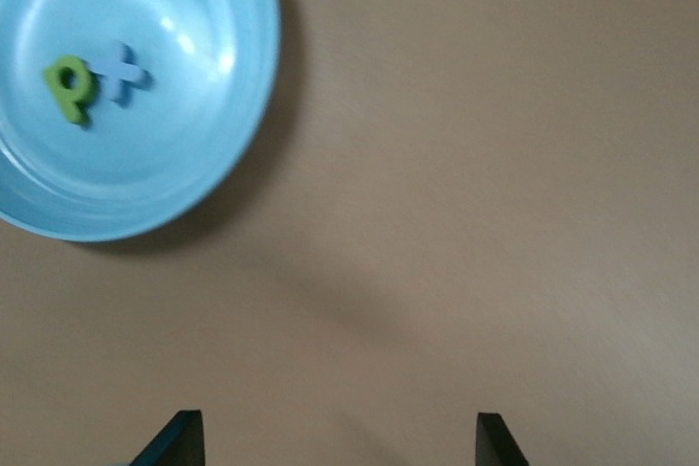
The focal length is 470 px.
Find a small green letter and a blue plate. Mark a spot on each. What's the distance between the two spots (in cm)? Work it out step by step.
Small green letter: at (71, 83), depth ≈ 24.7 cm
Blue plate: at (109, 178), depth ≈ 24.7 cm
Offset in the image plane ≈ 5.5 cm
Depth offset = 24.7 - 24.7 = 0.0 cm
Total distance = √(offset in the image plane² + depth offset²) = √(5.5² + 0.0²) = 5.5 cm
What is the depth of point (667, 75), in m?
0.222
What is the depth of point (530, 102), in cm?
22.9
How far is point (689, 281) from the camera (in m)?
0.228
